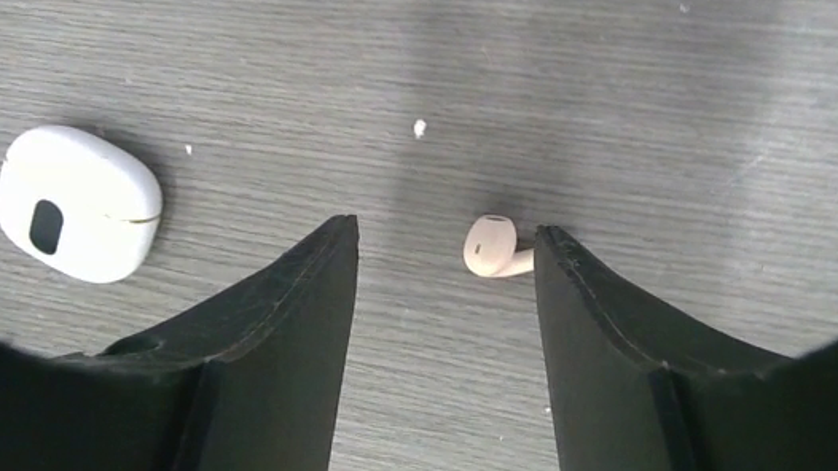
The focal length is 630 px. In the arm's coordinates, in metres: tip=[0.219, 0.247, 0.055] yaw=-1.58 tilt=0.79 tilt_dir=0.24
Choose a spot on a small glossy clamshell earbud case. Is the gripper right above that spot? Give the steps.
Small glossy clamshell earbud case: at (78, 204)
Spot straight below the gripper: (477, 212)
Offset right in the image ≈ -0.120 m
Offset up in the image ≈ 0.000 m
Image right, in the arm's axes = (cos(yaw), sin(yaw)) = (cos(-1.58), sin(-1.58)) = (-0.009, -1.000)
Image up, in the arm's axes = (-sin(yaw), cos(yaw)) = (1.000, -0.009)
Move = offset right * image right + offset up * image up = -0.120 * (-0.009, -1.000) + 0.000 * (1.000, -0.009) = (0.001, 0.120) m
Goal = tip + move = (0.219, 0.247) + (0.001, 0.120) = (0.220, 0.367) m
Distance to move = sqrt(0.001^2 + 0.120^2) = 0.120 m
Lined up (within 0.02 m)? 0.120 >= 0.02, so no
